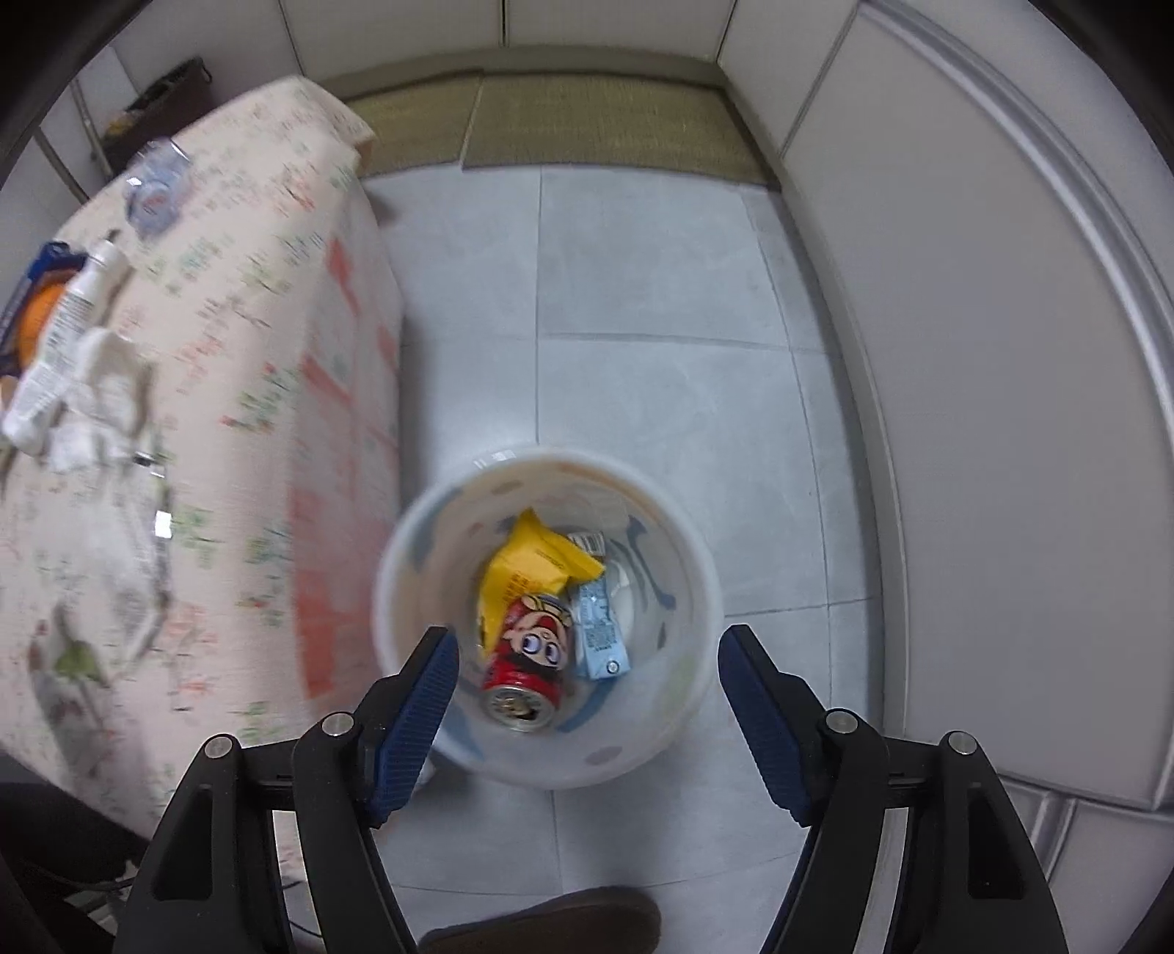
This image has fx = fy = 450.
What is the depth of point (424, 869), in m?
0.34
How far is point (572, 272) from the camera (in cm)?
46.1
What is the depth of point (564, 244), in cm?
46.8
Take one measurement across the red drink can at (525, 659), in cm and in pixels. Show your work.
Real size ≈ 4.4 cm
Opposite edges: (494, 650), (561, 671)
Size in the image = √((561 − 494)² + (671 − 650)²) = 70 px
